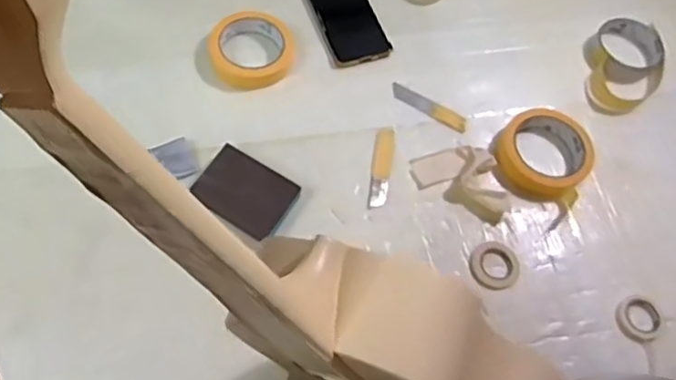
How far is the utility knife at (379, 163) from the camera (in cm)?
70.1
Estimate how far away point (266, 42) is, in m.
0.745
